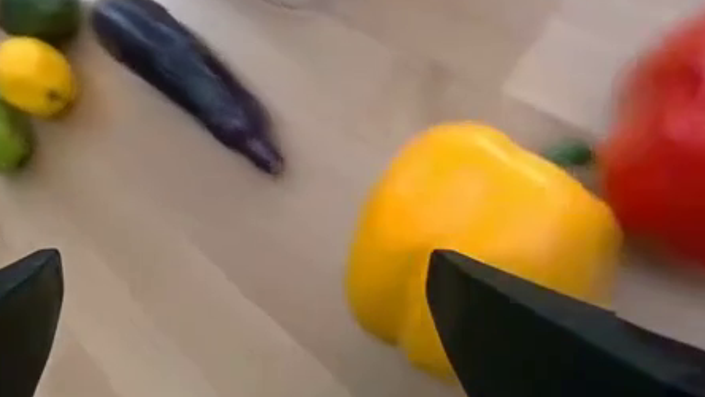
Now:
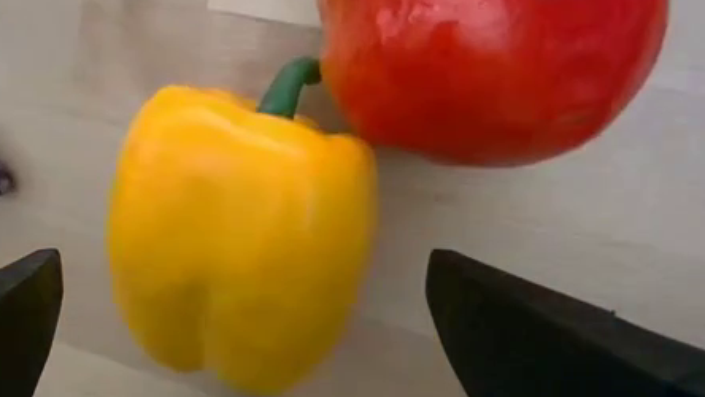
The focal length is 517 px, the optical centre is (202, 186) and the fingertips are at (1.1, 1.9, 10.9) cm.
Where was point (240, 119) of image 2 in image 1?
[513, 152]
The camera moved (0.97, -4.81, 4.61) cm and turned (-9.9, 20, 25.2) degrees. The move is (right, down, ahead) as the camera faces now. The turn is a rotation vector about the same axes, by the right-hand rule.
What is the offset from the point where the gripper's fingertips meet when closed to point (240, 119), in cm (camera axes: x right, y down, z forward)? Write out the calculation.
In image 1: (513, 152)
Lens distortion: small
With the camera's turn undone = (513, 152) rotated by (9.9, -20, -25.2) degrees = (258, -11)
Shift in y = -11 - 119 = -130 px
Pixels from centre = -11 - 186 = -197 px
Depth = (focal length · move down - pixels from centre · move ahead) / shift = (517 · (-4.81) - (-197) · 4.61) / (-130) = (-2486.77 - (-908.17)) / (-130) = -1578.6 / (-130) = 12.1 cm
Right of the camera = (x - centre x) · depth / focal length = (240 - 202) · 12.1 / 517 = 0.9 cm
Down from the camera = (y - centre y) · depth / focal length = (119 - 186) · 12.1 / 517 = -1.6 cm
Offset = (right, down, depth) - fingertips = (0.9, -1.6, 12.1) - (1.1, 1.9, 10.9) = (-0.2, -3.5, 1.2) cm
Between the fingers? no
